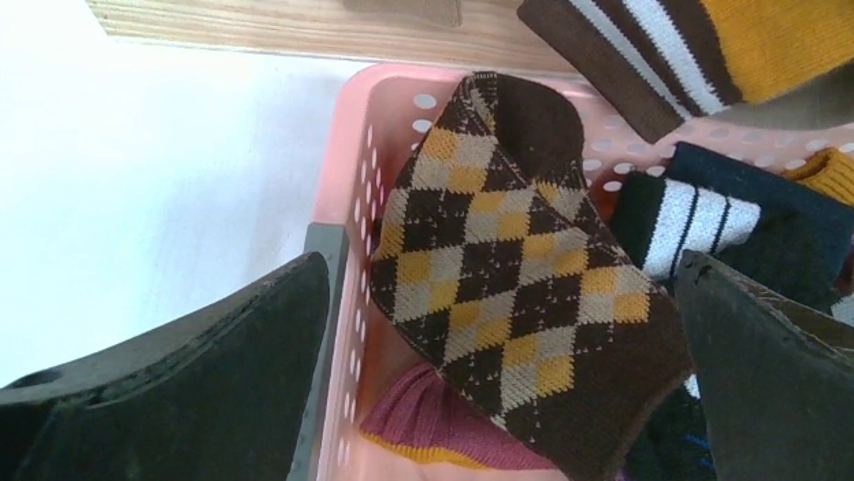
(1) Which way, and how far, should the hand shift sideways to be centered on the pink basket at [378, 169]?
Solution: 4.9 cm to the left.
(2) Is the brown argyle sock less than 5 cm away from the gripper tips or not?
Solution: No.
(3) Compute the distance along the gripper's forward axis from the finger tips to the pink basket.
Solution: About 7.5 cm.
